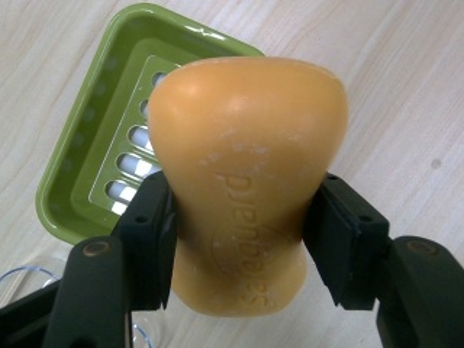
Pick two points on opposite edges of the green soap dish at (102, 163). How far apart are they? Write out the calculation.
Actual span ≈ 12.4 cm
Edge pixels: (38, 211), (198, 23)
Span in pixels = √((198 − 38)² + (211 − 23)²) = 247 px
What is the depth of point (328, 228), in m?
0.080
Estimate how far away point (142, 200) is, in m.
0.081
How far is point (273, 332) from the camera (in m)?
0.197
